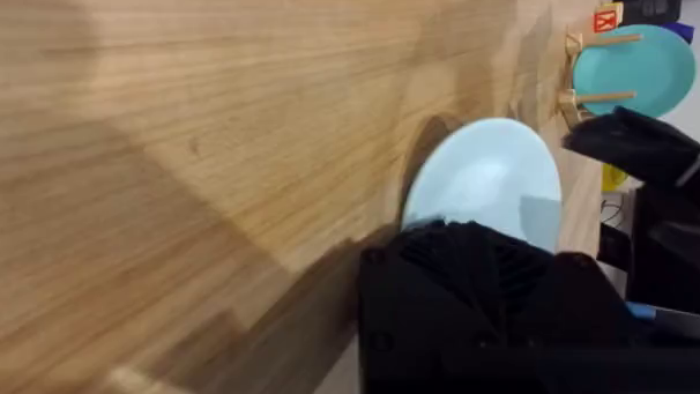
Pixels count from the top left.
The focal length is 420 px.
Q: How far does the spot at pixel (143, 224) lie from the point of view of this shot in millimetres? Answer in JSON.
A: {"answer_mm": 97}
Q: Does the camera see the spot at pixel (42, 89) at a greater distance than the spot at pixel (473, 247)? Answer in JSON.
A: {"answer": false}
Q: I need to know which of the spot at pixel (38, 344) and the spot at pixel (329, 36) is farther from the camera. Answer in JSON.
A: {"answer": "spot at pixel (329, 36)"}
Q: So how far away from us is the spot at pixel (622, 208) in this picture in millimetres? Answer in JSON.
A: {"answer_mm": 2249}
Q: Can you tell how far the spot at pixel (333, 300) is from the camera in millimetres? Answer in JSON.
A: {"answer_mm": 159}
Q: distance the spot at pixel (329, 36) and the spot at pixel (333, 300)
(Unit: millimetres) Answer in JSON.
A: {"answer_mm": 96}
